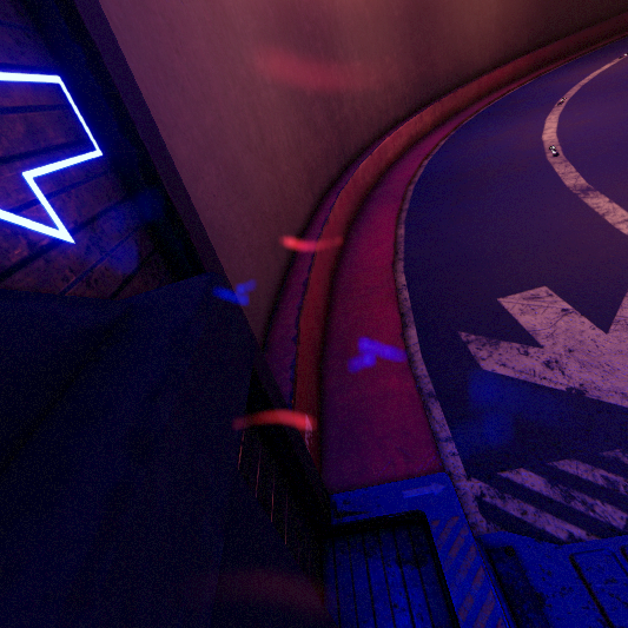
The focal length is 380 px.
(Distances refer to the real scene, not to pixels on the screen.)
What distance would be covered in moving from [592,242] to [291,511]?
860cm

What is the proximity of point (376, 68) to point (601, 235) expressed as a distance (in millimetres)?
15042

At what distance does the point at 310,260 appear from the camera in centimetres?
867

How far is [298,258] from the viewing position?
902 centimetres

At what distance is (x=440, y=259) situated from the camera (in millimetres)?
9868

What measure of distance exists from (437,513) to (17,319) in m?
4.37

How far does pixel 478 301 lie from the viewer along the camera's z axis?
7915 millimetres

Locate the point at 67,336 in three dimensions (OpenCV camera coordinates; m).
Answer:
(-0.77, 0.07, 1.14)

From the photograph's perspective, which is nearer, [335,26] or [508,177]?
[508,177]

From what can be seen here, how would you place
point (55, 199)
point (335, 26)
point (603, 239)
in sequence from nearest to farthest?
point (55, 199) < point (603, 239) < point (335, 26)

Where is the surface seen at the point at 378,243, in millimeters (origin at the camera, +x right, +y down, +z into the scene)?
(1938, -2136, 11591)

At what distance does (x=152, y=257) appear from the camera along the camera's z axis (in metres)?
2.44

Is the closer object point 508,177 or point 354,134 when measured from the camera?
point 508,177

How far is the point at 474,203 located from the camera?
12.3 m

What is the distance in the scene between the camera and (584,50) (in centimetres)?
3118

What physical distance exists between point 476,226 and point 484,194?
250cm

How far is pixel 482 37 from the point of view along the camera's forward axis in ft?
89.3

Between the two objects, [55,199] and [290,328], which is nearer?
[55,199]

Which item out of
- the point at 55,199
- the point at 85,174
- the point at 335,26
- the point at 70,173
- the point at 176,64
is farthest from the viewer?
the point at 335,26

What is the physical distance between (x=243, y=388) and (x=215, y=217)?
4.40 m

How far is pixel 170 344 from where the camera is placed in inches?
46.2

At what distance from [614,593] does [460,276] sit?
21.1 ft

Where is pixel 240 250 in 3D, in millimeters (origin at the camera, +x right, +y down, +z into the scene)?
(-1220, -1047, 6193)
